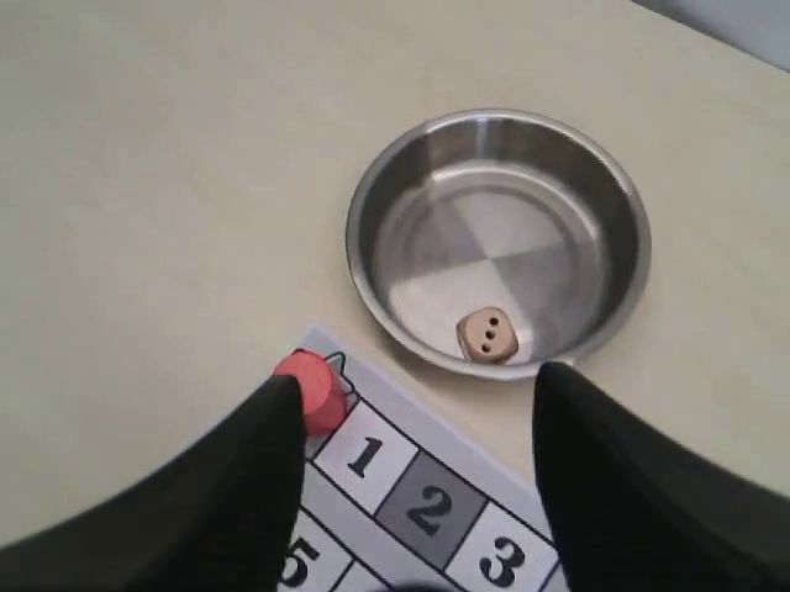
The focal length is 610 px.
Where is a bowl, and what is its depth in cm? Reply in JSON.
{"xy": [498, 209], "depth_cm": 41.4}
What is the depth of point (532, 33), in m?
0.48
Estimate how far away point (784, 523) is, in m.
0.06
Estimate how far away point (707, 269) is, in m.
0.39
